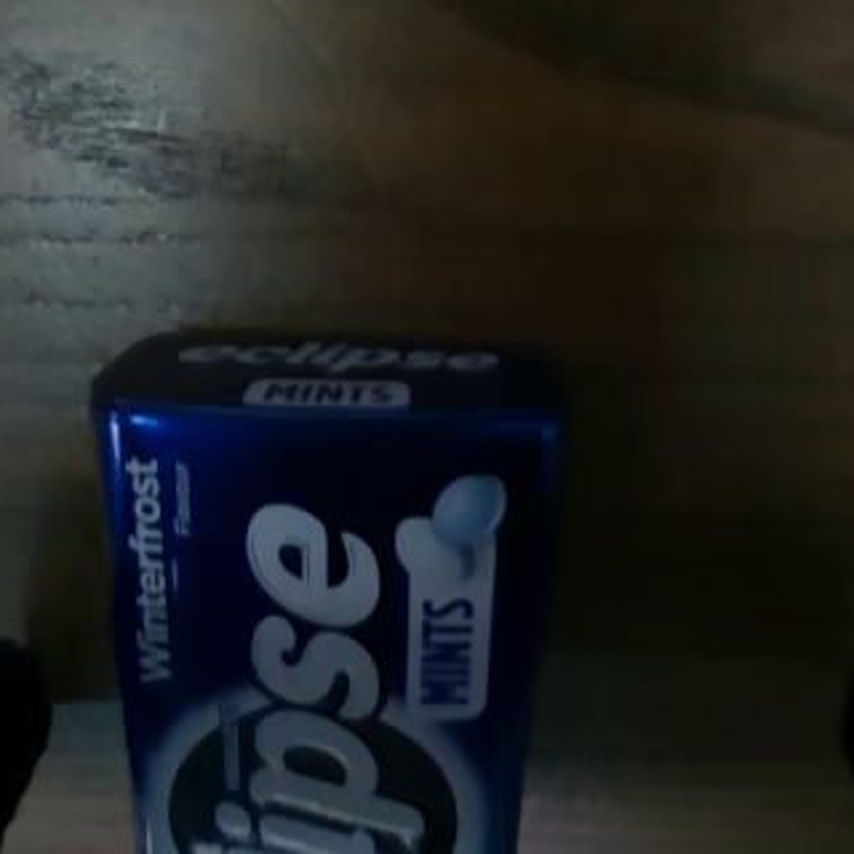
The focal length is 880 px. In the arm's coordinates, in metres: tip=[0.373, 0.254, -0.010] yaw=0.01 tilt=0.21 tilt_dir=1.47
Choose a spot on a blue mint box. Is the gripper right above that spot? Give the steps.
Blue mint box: pixel (329, 601)
Where the gripper would land: (453, 650)
Offset right in the picture ~ -0.011 m
Offset up in the picture ~ 0.019 m
Picture right, in the arm's axes = (cos(yaw), sin(yaw)) = (cos(0.01), sin(0.01)) = (1.000, 0.010)
Picture up, in the arm's axes = (-sin(yaw), cos(yaw)) = (-0.010, 1.000)
Move = offset right * picture right + offset up * picture up = -0.011 * (1.000, 0.010) + 0.019 * (-0.010, 1.000) = (-0.011, 0.019) m
New position = tip + move = (0.373, 0.254) + (-0.011, 0.019) = (0.362, 0.273) m
Distance to move = sqrt((-0.011)**2 + 0.019**2) = 0.022 m
Lined up (within 0.02 m)? 0.022 >= 0.02, so no
